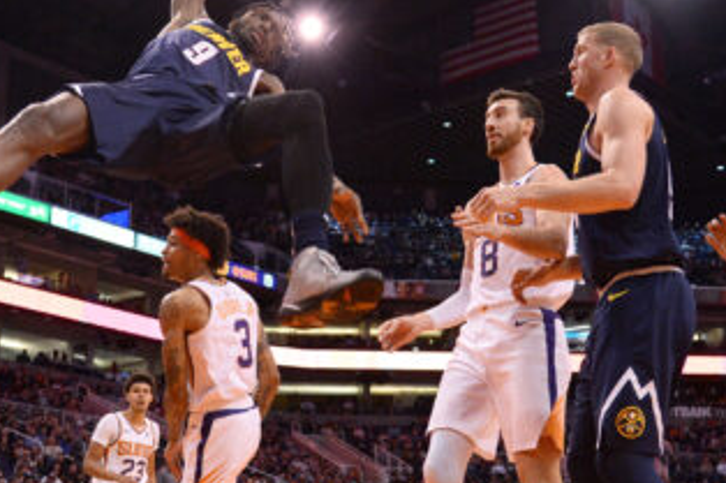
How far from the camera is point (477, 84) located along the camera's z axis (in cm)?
2808

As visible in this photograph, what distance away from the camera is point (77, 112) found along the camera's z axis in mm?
3729

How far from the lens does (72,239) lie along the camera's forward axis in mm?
27881

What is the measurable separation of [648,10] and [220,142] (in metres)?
26.4

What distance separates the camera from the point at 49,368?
2765cm

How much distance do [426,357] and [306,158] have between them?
2993 cm

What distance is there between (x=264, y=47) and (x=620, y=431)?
6.51 ft

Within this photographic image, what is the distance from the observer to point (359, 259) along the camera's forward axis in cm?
3379

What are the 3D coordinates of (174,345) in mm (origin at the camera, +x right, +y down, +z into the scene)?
(-813, 449, 4985)

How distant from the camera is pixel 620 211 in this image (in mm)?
4125

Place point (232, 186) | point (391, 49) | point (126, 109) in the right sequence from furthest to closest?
1. point (232, 186)
2. point (391, 49)
3. point (126, 109)

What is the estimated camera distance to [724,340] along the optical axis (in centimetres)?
3686

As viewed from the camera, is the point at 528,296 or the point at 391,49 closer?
the point at 528,296

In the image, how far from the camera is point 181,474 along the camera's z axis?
532 centimetres

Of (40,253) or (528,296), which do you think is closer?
(528,296)

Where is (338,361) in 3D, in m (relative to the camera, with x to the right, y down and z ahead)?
(-0.71, 3.44, 33.31)

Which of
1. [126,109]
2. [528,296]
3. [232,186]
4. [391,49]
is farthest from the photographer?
[232,186]

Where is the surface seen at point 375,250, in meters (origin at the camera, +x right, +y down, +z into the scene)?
(0.36, 0.28, 34.66)

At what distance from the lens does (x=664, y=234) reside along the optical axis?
161 inches

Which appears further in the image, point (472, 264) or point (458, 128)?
point (458, 128)

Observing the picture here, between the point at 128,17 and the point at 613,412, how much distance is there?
87.2 ft

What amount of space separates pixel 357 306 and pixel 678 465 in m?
29.7

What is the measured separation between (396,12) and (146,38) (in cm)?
652
